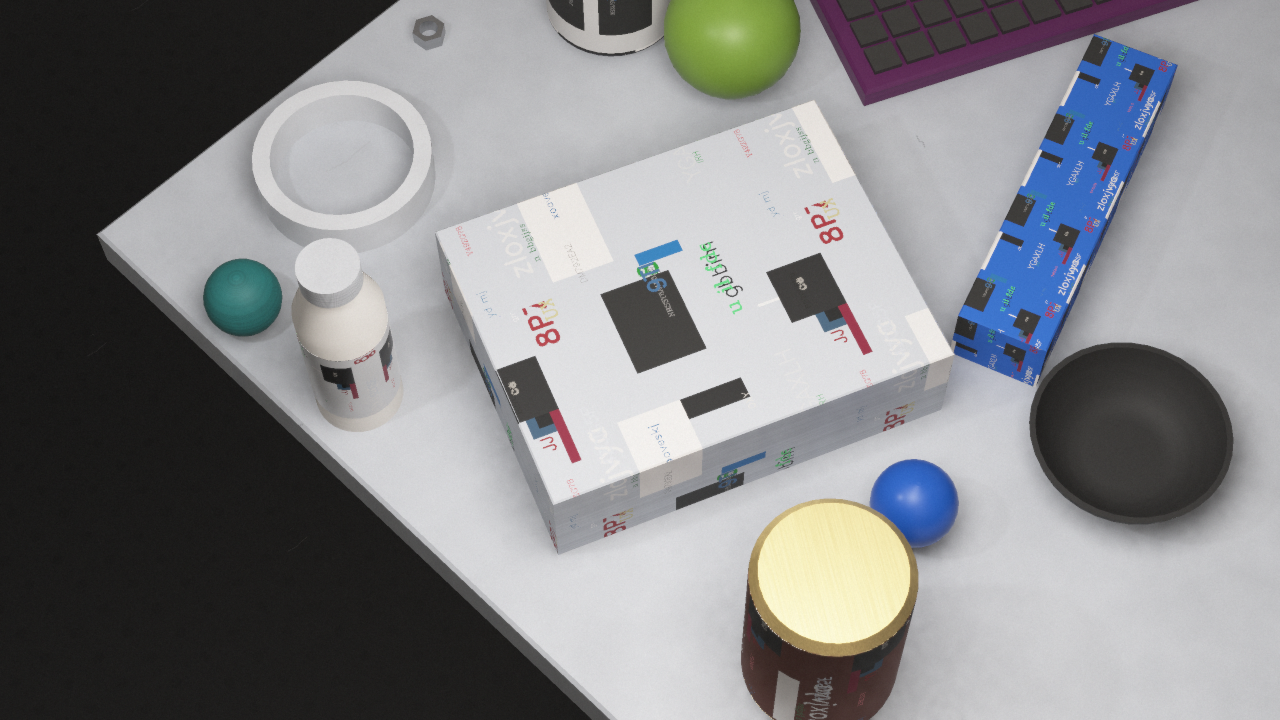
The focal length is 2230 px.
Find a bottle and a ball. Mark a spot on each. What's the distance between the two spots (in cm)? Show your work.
Bottle: pixel (345, 338), depth: about 104.5 cm
Ball: pixel (242, 297), depth: about 112.0 cm
Difference in the image plane: about 6.5 cm
Depth difference = 112.0 - 104.5 = 7.5 cm
Straight-line distance = sqrt(difference in the image plane^2 + depth difference^2) = sqrt(6.5^2 + 7.5^2) = 9.9 cm
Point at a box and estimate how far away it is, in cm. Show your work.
Location: (691, 323)
Edges: (490, 396), (893, 243)
Apparent size = sqrt((893 - 490)^2 + (396 - 243)^2) = 431 px
Real size: about 21.3 cm
Distance = focal length * real size / apparent size = 2230 * 21.3 / 431 = 110.2 cm
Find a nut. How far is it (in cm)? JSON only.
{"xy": [425, 26], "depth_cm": 124.1}
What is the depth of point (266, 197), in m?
1.164
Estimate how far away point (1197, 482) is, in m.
1.090
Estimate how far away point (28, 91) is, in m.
2.214
